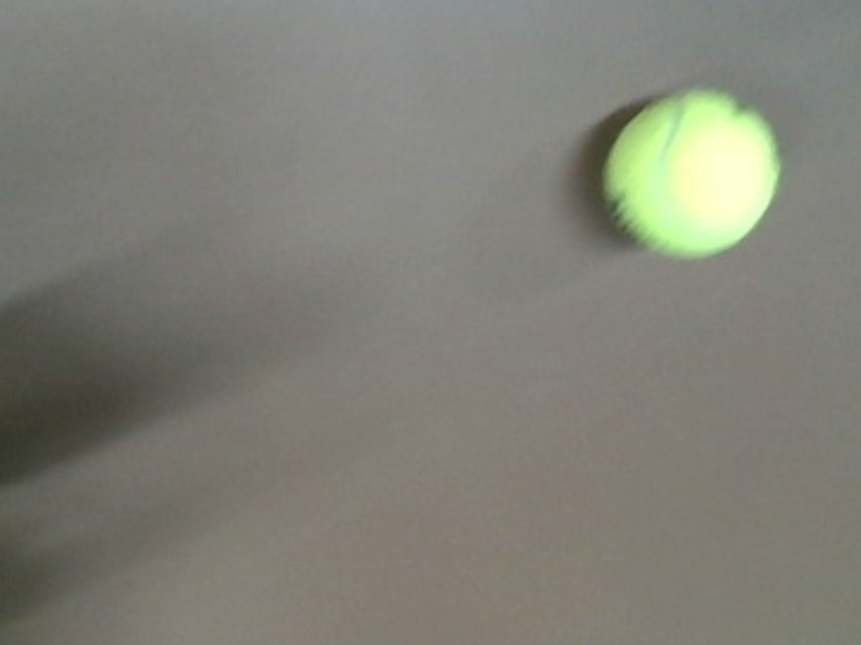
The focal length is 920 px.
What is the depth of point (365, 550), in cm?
47.5
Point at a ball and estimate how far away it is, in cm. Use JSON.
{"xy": [690, 172], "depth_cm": 36.8}
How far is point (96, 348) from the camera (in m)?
0.404
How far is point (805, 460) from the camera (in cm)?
51.0
